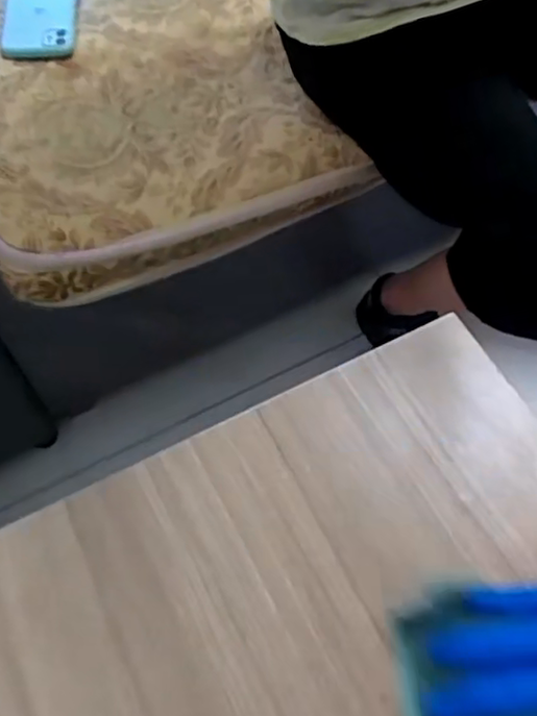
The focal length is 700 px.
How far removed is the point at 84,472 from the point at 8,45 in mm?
567

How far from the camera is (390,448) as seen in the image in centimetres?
46.8

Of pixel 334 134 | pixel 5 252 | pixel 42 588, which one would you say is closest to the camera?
pixel 42 588

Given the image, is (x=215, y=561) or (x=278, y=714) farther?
(x=215, y=561)

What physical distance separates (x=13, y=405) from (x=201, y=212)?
39.8 cm

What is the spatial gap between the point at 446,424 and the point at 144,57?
1.757ft

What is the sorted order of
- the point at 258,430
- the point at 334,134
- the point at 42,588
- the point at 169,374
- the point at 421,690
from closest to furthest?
1. the point at 421,690
2. the point at 42,588
3. the point at 258,430
4. the point at 334,134
5. the point at 169,374

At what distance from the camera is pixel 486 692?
0.365m

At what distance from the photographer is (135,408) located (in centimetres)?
103.9

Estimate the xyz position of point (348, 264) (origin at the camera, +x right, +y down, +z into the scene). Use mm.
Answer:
(125, -147, 1079)

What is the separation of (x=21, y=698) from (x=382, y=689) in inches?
7.80

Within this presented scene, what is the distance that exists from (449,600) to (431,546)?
1.45 inches

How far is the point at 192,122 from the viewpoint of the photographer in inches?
29.22

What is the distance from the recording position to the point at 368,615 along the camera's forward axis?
41.0 cm

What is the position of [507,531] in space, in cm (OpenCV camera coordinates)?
(15.2, 11.0, 44.0)

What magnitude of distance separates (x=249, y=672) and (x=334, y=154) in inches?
21.52

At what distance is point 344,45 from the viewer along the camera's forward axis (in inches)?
26.62

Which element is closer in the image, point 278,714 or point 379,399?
point 278,714

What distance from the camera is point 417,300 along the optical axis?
94.6 centimetres

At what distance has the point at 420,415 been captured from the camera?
1.559 ft

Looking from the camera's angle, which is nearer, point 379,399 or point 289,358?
point 379,399

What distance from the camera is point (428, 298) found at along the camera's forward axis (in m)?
0.933

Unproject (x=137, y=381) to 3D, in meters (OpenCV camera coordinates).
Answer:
(-0.192, 0.035, 1.034)
